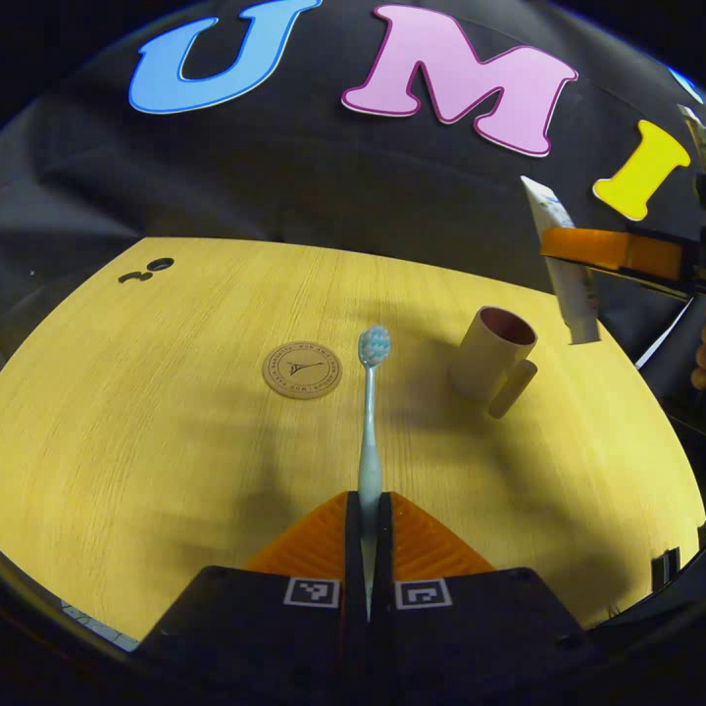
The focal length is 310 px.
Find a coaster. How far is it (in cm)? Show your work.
Pixel: (301, 370)
Opposite edges: (263, 370), (342, 370)
Size in the image = 342 − 263 = 79 px
Real size ≈ 8.9 cm
Distance = focal length × real size ÷ size in the image = 310 × 8.9 ÷ 79 = 34.9 cm
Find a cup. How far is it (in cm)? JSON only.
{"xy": [491, 354], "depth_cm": 31.4}
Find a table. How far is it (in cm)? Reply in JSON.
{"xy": [137, 442], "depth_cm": 22.4}
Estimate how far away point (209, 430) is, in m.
0.258
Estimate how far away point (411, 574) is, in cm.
7.1
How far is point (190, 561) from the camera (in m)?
0.161
